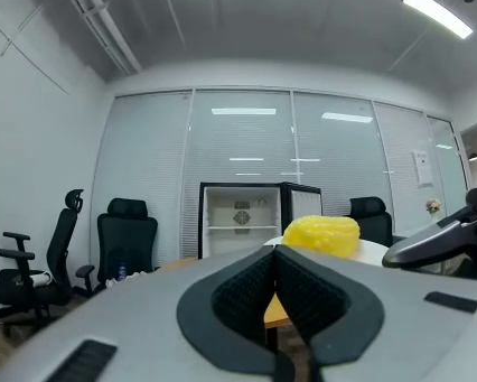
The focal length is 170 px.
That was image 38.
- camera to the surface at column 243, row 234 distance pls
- 0.99 m
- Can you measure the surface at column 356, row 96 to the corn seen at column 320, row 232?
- 2.27 m
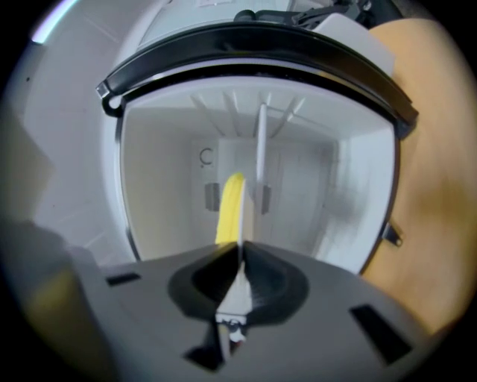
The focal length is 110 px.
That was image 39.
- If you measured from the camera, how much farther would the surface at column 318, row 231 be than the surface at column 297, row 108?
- 0.16 m
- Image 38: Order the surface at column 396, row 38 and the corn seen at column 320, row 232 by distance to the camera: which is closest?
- the corn seen at column 320, row 232
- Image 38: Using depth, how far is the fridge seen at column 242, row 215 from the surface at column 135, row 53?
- 2.70 m
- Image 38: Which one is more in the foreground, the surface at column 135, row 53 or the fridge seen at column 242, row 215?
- the fridge seen at column 242, row 215
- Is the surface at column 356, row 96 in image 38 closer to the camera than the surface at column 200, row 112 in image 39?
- nope
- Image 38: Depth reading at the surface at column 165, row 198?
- 1.53 m
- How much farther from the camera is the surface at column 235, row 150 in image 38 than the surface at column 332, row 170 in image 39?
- 1.32 m
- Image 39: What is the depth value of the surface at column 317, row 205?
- 0.29 m
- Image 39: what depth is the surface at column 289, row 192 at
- 0.31 m
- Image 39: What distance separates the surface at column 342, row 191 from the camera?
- 0.20 m
